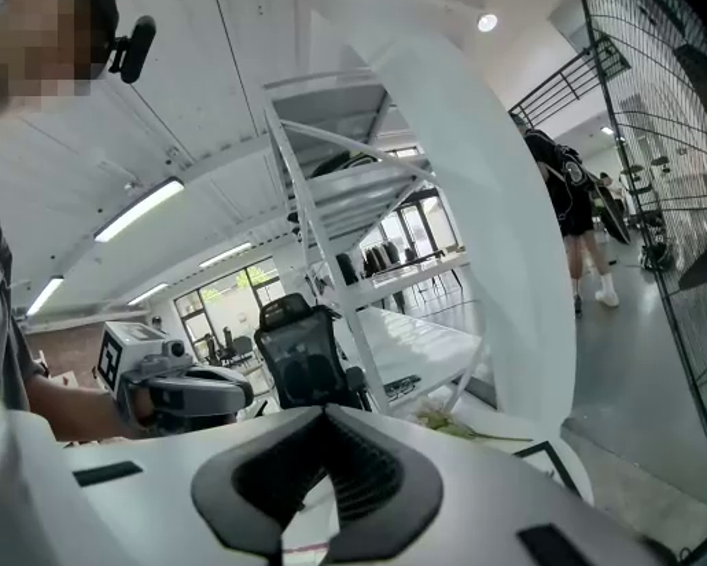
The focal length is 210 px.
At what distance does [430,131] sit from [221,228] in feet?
13.183

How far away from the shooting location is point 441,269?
0.751 metres

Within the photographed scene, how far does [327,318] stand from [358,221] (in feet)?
2.355

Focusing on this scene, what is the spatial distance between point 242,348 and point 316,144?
13.924ft

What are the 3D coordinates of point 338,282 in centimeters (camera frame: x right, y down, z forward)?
(-4.5, -0.3, 61.4)

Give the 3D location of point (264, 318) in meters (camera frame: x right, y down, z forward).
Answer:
(-0.566, 0.218, 1.225)

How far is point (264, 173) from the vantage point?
267.4 centimetres

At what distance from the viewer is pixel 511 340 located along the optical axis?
0.582m

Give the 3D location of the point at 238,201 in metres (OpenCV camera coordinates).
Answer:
(-1.824, -1.367, 2.969)

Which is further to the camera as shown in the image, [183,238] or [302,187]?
[183,238]

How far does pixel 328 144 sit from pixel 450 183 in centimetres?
85.0

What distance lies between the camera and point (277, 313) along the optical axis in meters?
1.233

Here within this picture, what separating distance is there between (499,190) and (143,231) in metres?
3.938

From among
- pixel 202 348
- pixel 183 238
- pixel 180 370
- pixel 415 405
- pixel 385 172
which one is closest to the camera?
pixel 180 370

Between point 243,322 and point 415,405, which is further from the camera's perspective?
point 243,322

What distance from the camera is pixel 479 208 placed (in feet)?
1.848

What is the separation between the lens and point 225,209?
2.987 metres

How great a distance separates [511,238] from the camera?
1.638 ft

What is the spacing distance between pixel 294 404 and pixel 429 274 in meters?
1.108

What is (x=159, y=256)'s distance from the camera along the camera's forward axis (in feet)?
9.899

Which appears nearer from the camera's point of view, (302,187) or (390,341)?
(302,187)

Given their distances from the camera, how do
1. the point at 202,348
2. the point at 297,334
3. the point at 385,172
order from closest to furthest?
the point at 385,172 → the point at 297,334 → the point at 202,348

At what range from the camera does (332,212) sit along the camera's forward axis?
3.515 feet
